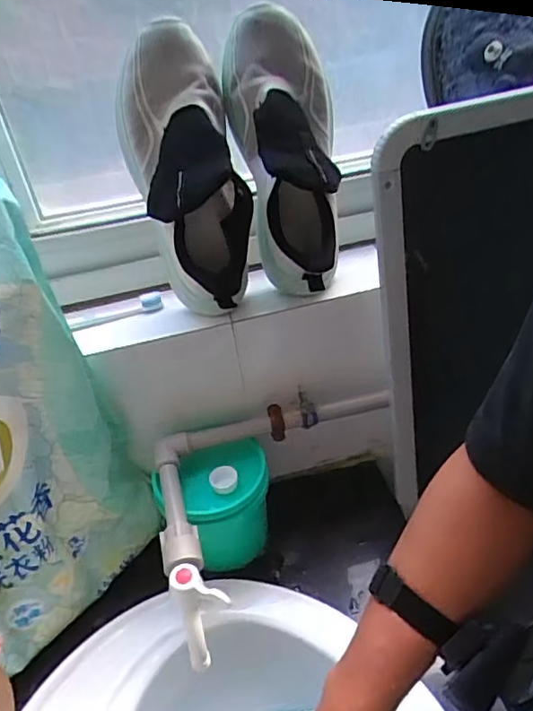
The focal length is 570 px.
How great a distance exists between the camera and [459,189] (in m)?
0.552

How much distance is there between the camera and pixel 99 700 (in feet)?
1.884

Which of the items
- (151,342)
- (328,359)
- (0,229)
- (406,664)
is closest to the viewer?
(406,664)

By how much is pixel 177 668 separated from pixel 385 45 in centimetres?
75.0

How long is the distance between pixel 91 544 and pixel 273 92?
527mm

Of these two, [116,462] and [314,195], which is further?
[116,462]

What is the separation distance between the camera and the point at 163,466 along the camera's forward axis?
61.3 centimetres

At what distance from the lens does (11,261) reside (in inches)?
20.54

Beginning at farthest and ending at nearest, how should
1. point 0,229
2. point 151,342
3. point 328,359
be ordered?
point 328,359 → point 151,342 → point 0,229

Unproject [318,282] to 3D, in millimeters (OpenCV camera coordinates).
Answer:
(50, -70, 550)

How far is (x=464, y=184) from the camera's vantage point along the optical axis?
54.9cm

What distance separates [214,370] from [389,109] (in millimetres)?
402

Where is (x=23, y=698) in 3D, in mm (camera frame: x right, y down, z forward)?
(-244, 345, 570)

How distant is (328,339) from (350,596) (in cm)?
28.8

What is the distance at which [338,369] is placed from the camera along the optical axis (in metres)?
0.681

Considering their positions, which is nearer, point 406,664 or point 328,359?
point 406,664

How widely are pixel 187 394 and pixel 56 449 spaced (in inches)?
6.03

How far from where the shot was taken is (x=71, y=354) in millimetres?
560

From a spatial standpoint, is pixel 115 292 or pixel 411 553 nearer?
pixel 411 553

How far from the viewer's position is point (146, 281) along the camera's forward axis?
680 millimetres

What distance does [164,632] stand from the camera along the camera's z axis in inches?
24.07

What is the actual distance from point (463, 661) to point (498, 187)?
1.389ft

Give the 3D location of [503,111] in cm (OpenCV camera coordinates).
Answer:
(21.9, -22.5, 52.6)
